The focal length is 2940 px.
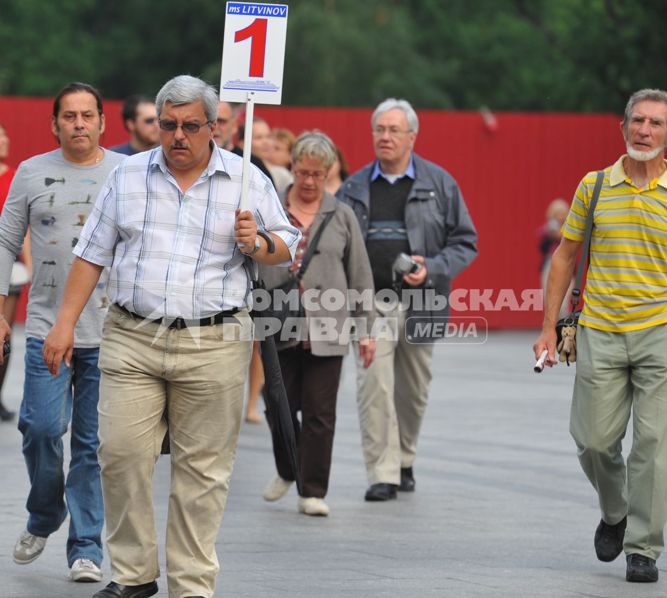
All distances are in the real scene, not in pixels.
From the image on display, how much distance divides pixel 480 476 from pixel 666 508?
17.1 ft

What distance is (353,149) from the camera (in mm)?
39825

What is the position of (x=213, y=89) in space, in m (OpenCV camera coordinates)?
(-0.44, -0.77, 10.77)

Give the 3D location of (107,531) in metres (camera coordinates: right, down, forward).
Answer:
(-0.85, 0.87, 11.03)

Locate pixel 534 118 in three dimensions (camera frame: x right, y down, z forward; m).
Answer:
(2.78, -2.49, 40.76)

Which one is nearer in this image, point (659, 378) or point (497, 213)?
point (659, 378)

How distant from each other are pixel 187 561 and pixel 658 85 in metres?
42.1

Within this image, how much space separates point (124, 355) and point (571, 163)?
101 feet

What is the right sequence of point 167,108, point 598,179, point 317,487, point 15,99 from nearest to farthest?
1. point 167,108
2. point 598,179
3. point 317,487
4. point 15,99

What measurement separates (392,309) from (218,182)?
18.7 ft

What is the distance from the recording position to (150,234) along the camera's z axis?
34.7 feet

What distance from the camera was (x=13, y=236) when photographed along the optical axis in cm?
1221

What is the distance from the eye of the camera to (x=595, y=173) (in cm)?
1271

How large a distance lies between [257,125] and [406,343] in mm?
3965

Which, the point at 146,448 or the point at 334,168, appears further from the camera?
the point at 334,168

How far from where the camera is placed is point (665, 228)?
40.2 feet

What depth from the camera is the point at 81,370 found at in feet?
40.3

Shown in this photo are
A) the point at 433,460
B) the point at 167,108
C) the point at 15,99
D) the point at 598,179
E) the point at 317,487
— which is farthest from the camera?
the point at 15,99

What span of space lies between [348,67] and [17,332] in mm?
38844

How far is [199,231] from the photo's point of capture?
10.6 metres

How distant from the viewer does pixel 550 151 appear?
134 feet

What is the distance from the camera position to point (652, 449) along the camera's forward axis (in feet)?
40.3
